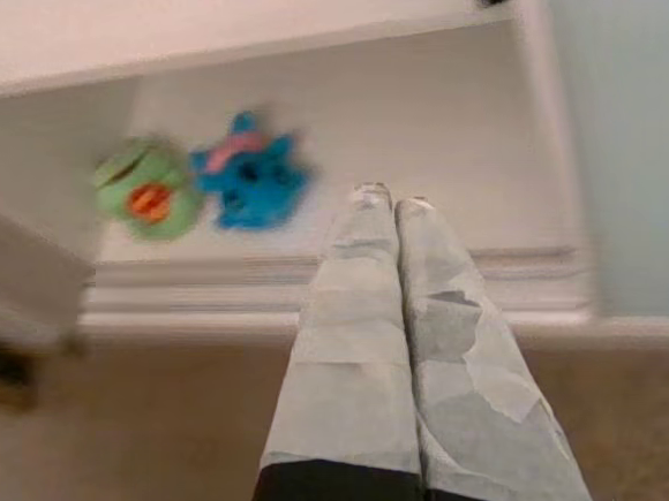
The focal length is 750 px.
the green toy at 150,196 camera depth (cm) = 110
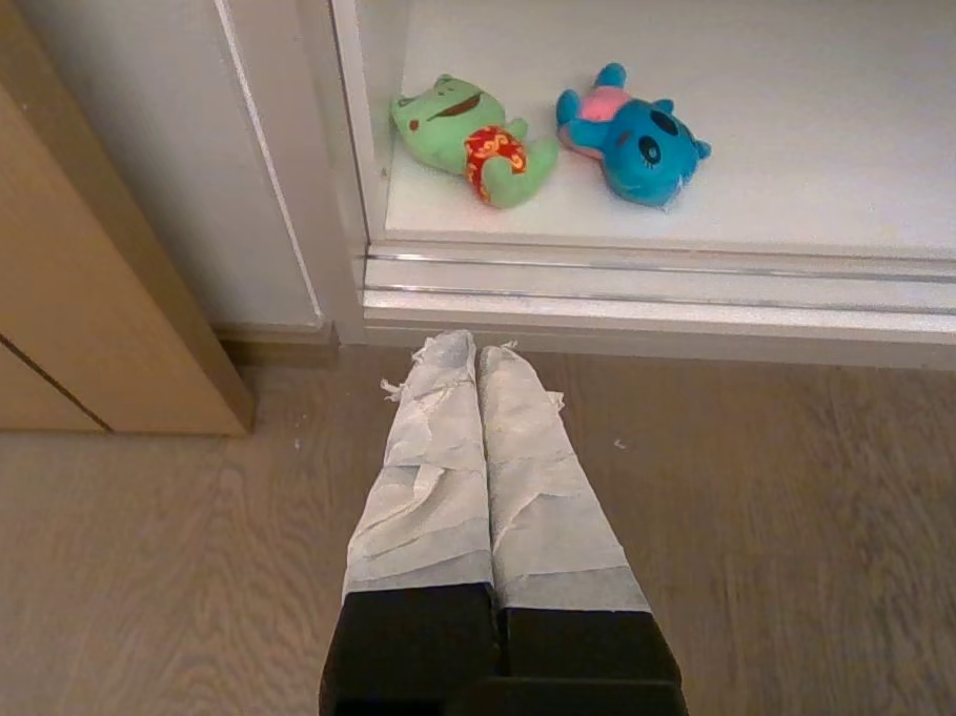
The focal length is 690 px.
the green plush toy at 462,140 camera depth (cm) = 75
